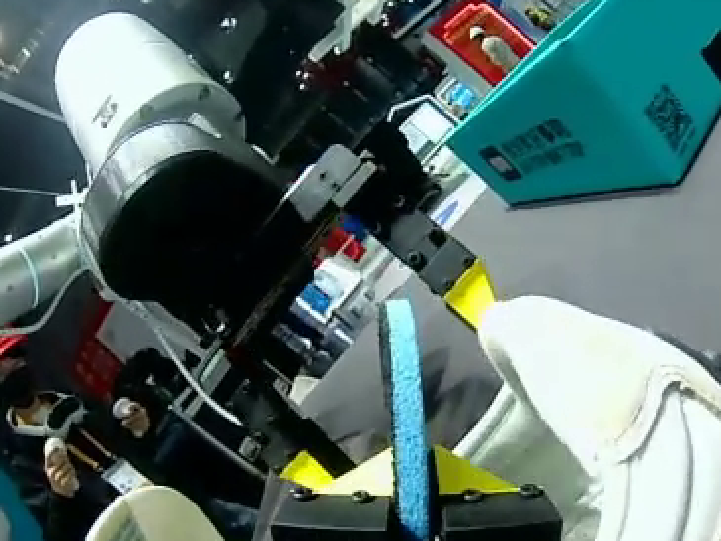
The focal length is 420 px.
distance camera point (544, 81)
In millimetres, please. About 288 mm from the camera.
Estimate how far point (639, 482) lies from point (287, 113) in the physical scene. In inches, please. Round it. Looks like 303 in.
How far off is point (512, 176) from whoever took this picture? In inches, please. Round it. It's 20 in away.
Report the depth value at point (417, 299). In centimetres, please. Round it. Its depth is about 69 cm.
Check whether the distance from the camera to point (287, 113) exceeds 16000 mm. No.
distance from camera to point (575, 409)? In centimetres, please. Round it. 7 cm from the camera.
